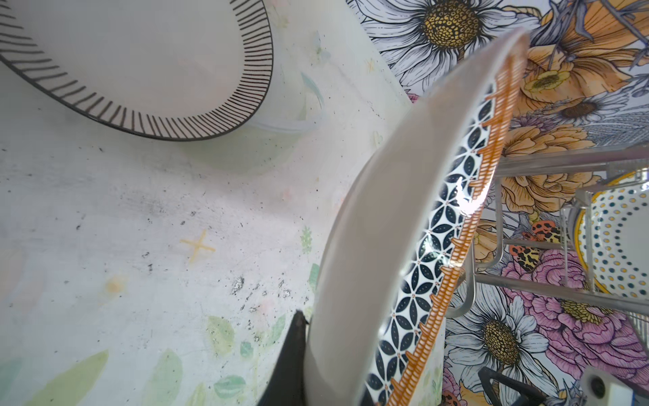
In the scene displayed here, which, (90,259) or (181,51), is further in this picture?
(181,51)

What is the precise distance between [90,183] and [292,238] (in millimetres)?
199

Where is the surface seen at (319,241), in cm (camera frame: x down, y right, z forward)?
(6.3, 0.4, 33.5)

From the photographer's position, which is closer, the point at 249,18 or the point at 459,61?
the point at 249,18

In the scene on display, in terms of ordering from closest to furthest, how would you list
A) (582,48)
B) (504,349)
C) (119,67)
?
(119,67) < (582,48) < (504,349)

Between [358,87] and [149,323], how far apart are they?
0.429 meters

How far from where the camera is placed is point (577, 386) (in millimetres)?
562

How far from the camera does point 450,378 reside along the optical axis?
2.394 feet

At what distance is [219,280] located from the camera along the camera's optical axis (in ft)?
0.768

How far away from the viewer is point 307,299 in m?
0.316

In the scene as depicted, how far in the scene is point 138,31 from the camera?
0.192m

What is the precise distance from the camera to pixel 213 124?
0.208m

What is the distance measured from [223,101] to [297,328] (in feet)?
0.699

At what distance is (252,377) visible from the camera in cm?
25.6

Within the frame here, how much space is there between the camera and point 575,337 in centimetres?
58.5

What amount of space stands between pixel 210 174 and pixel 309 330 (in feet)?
0.644

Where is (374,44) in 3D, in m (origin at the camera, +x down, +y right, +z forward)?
(-0.289, 0.119, 0.468)
